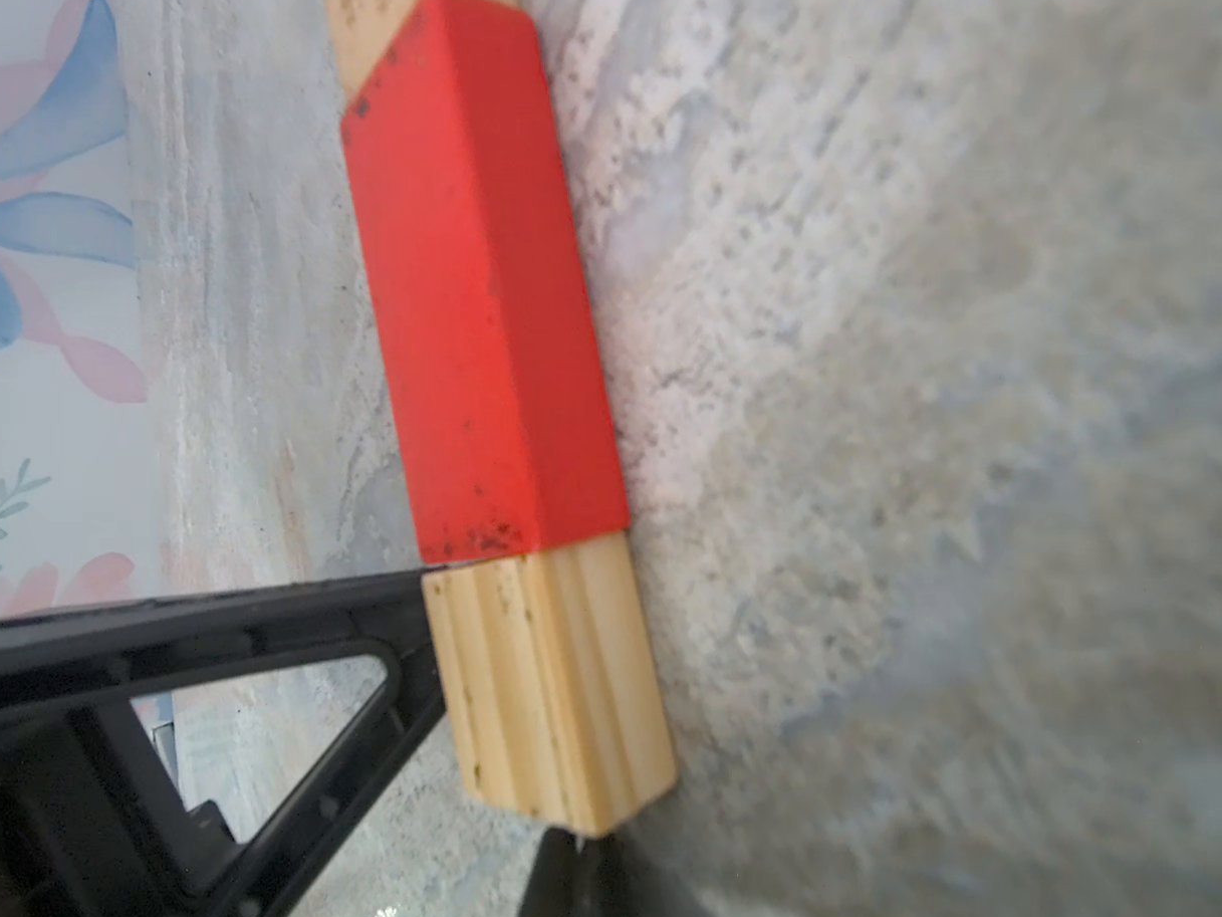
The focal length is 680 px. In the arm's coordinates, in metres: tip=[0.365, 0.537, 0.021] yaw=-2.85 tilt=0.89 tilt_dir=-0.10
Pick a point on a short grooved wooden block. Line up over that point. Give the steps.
Short grooved wooden block: at (538, 628)
Spot straight below the gripper: (603, 856)
Offset right in the image ≈ 0.005 m (measured parallel to the ground, though from here the point appears left of the landing spot)
Offset up in the image ≈ 0.038 m
Image right, in the arm's axes = (cos(yaw), sin(yaw)) = (cos(-2.85), sin(-2.85)) = (-0.958, -0.287)
Image up, in the arm's axes = (-sin(yaw), cos(yaw)) = (0.287, -0.958)
Move = offset right × image right + offset up × image up = 0.005 × (-0.958, -0.287) + 0.038 × (0.287, -0.958) = (0.006, -0.038) m
Target = tip + move = (0.365, 0.537) + (0.006, -0.038) = (0.371, 0.499) m
Distance to move = √(0.006² + (-0.038)²) = 0.038 m
Lined up already (within 0.02 m)? 0.038 ≥ 0.02, so no
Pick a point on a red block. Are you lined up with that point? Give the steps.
Red block: at (498, 394)
Spot straight below the gripper: (603, 856)
Offset right in the image ≈ 0.000 m
Offset up in the image ≈ 0.062 m
Image right, in the arm's axes = (cos(yaw), sin(yaw)) = (cos(-2.85), sin(-2.85)) = (-0.958, -0.287)
Image up, in the arm's axes = (-sin(yaw), cos(yaw)) = (0.287, -0.958)
Move = offset right × image right + offset up × image up = 0.000 × (-0.958, -0.287) + 0.062 × (0.287, -0.958) = (0.018, -0.059) m
Target = tip + move = (0.365, 0.537) + (0.018, -0.059) = (0.383, 0.478) m
Distance to move = √(0.018² + (-0.059)²) = 0.062 m
Lined up (within 0.02 m)? 0.062 ≥ 0.02, so no
